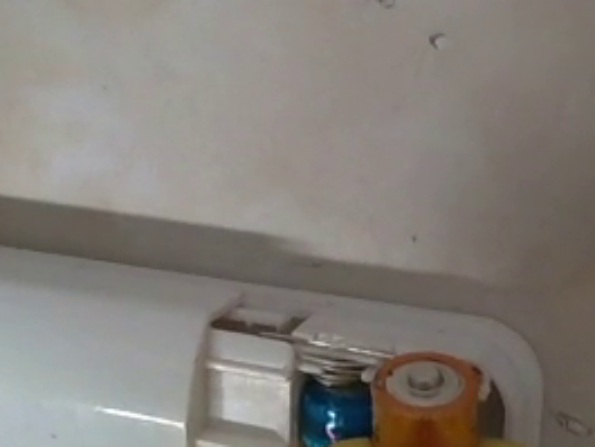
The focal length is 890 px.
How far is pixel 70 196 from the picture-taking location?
121mm

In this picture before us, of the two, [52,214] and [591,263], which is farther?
[52,214]

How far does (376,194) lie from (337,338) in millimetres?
17

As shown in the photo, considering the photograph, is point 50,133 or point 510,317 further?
point 50,133

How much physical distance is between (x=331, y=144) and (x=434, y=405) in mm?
35

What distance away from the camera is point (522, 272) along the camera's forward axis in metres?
0.098

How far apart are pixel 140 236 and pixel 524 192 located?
5.0 centimetres

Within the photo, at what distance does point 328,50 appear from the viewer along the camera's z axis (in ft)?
0.336

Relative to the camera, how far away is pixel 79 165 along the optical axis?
0.120 metres

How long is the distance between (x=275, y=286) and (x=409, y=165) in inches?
0.93

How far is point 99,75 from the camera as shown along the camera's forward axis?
0.380ft

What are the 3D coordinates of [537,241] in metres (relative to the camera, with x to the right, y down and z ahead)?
(0.027, 0.002, 0.097)

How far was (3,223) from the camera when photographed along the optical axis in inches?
4.98

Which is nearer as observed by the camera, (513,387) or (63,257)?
(513,387)

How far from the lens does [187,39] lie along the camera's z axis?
110 mm

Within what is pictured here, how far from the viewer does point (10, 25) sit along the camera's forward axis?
0.120 metres

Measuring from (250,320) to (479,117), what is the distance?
3.5cm

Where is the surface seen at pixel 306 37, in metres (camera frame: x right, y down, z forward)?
(0.001, -0.022, 0.103)

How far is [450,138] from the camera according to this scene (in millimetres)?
99

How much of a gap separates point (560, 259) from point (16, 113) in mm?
73

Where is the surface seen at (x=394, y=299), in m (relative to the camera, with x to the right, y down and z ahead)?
(0.012, 0.009, 0.105)
